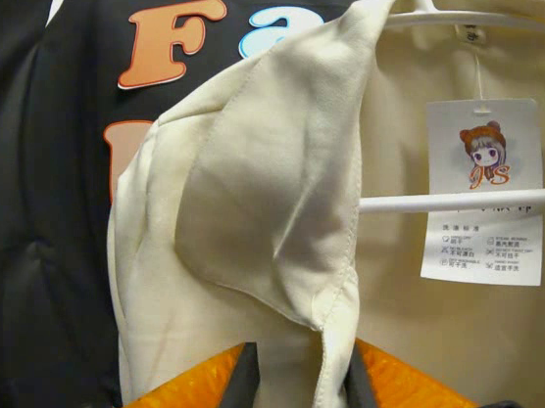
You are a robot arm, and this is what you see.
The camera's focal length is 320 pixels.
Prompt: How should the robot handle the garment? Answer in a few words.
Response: Pinch the fabric gently, without tugging.

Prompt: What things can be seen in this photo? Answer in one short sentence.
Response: A cream garment with a paper tag, a white hanger, black fabric with large letters, and orange and black gripper fingers.

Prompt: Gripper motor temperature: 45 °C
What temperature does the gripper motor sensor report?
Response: 45 °C

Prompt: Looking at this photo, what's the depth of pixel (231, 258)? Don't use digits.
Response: six inches

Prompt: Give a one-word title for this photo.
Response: Clothing

